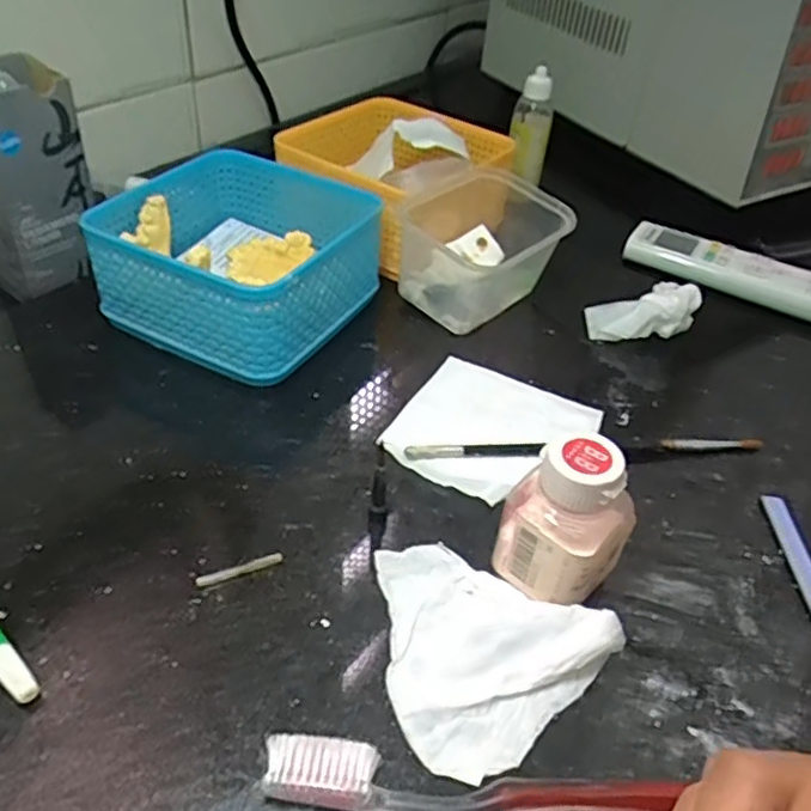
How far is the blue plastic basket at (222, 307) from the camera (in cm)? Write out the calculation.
Edge pixels: (90, 266), (379, 266)
Actual span across the line of sight ≈ 17.4 cm
Span in pixels = 379 - 90 = 289 px
Focal length ≈ 730 px
Depth = focal length * actual span / span in pixels = 730 * 17.4 / 289 = 44.0 cm
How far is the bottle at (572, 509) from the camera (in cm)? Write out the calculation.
Edge pixels: (567, 436), (567, 604)
Actual span across the line of sight ≈ 6.7 cm
Span in pixels = 604 - 436 = 168 px
Depth = focal length * actual span / span in pixels = 730 * 6.7 / 168 = 29.1 cm
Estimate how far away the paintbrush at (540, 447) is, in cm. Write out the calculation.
Edge pixels: (405, 454), (760, 449)
Actual span across the line of sight ≈ 18.0 cm
Span in pixels = sqrt((760 - 405)^2 + (454 - 449)^2) = 355 px
Depth = focal length * actual span / span in pixels = 730 * 18.0 / 355 = 37.0 cm
